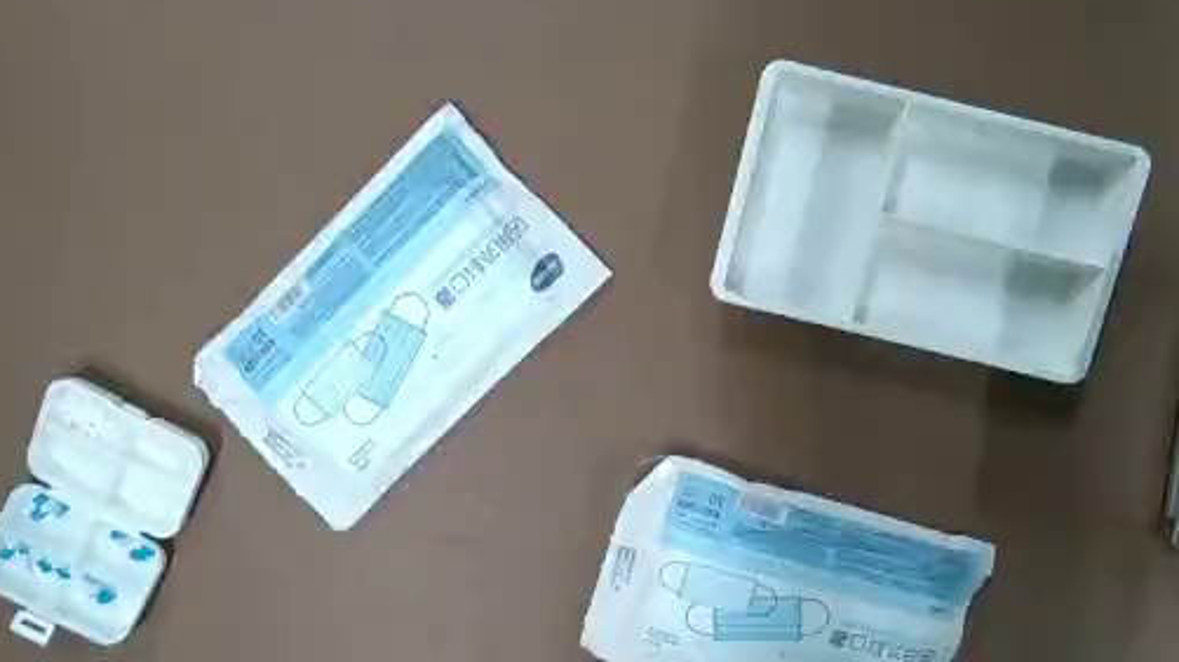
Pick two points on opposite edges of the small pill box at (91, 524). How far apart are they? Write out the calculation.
True size ≈ 11.0 cm
Edge pixels: (12, 491), (165, 556)
Apparent size = √((165 − 12)² + (556 − 491)²) = 166 px
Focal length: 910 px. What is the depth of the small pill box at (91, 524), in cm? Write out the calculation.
Depth = focal length × true size ÷ apparent size = 910 × 11.0 ÷ 166 = 60.3 cm
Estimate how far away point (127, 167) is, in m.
0.580
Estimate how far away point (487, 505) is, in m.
0.601
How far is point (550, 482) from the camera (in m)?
0.598
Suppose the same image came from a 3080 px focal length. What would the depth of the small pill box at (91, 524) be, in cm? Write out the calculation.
Depth = focal length × true size ÷ apparent size = 3080 × 11.0 ÷ 166 = 204.1 cm
